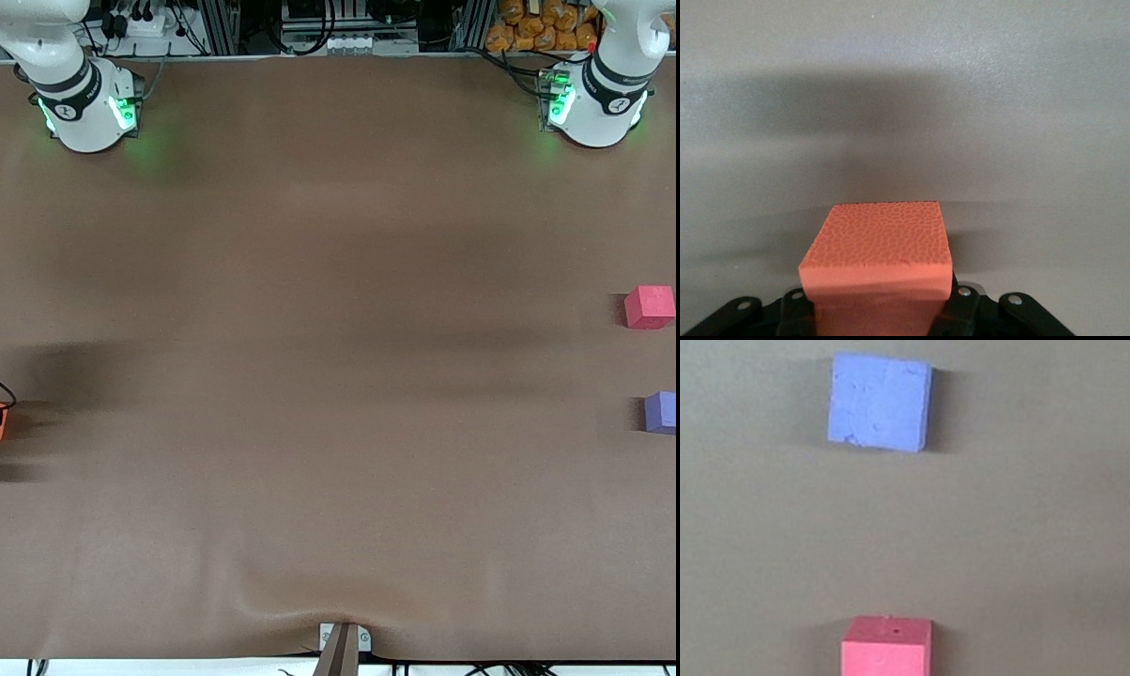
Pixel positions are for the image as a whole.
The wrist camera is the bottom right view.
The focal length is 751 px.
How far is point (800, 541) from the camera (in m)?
0.57
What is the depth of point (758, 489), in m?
0.56
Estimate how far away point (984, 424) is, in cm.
55.6
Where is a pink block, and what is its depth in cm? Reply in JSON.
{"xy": [887, 671], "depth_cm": 53.7}
